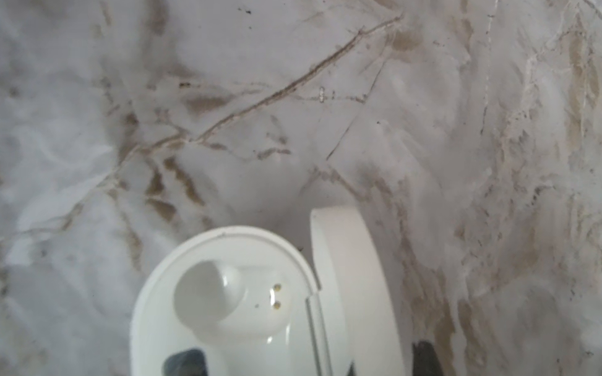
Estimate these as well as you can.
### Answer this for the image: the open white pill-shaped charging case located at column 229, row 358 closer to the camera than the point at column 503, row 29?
yes

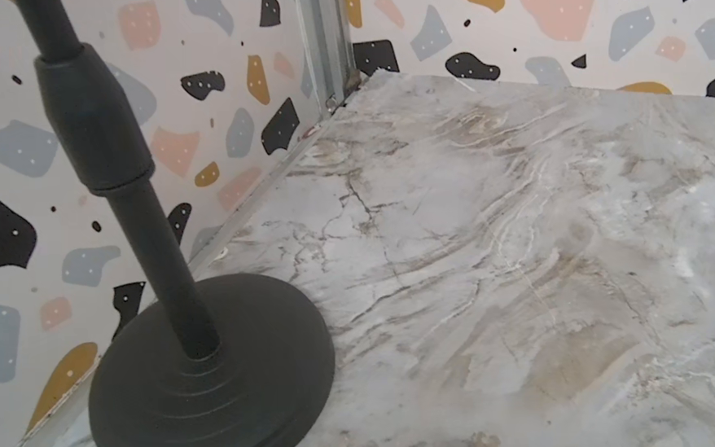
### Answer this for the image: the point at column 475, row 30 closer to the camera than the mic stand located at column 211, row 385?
no

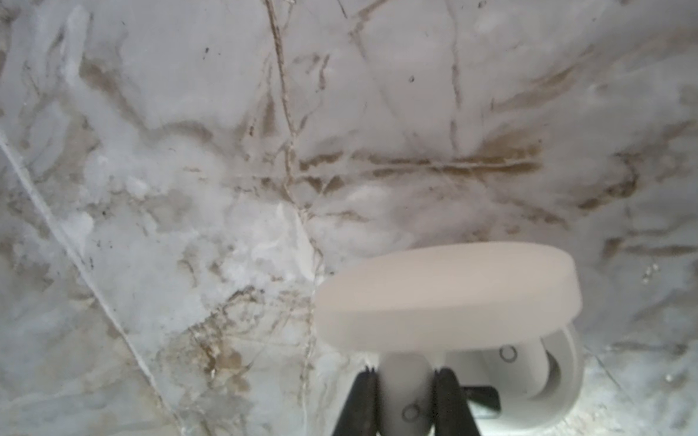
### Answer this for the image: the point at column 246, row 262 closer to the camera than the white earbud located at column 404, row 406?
no

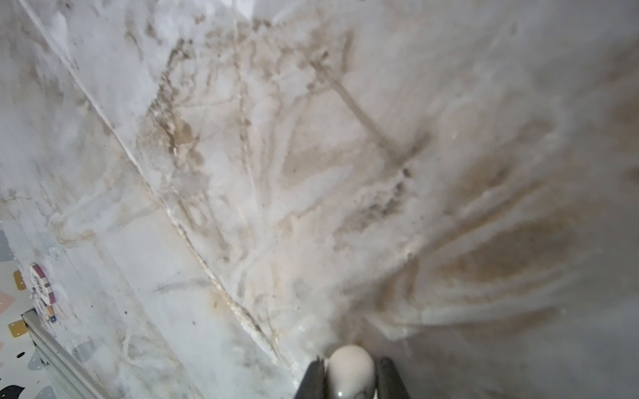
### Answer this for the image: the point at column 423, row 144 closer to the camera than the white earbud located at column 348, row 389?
yes

